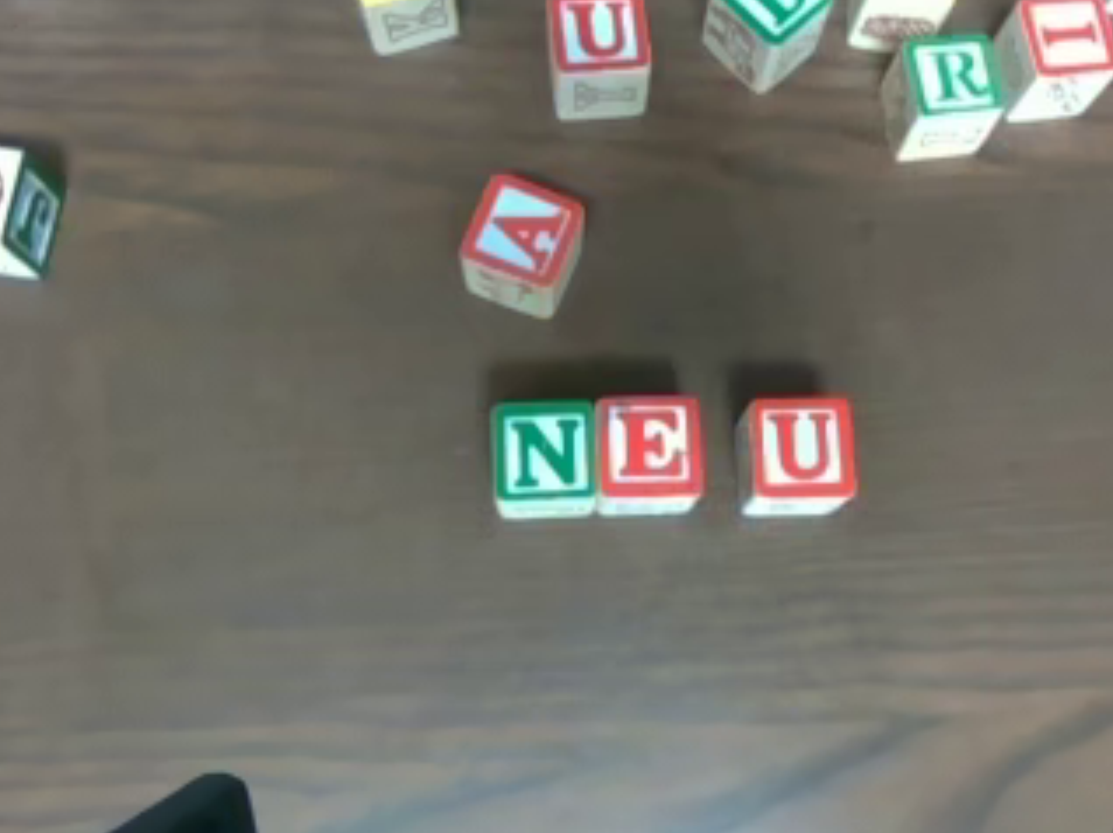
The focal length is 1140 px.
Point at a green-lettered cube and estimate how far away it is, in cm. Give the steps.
Location: (544, 428)
Edges: (544, 404), (544, 516)
Size in pixels = 516 - 404 = 112 px
Physical size ≈ 3.2 cm
Depth = focal length * physical size / size in pixels = 1140 * 3.2 / 112 = 32.6 cm
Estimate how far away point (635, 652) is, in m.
0.347
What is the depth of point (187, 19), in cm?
37.8
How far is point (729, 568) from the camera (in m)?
0.356
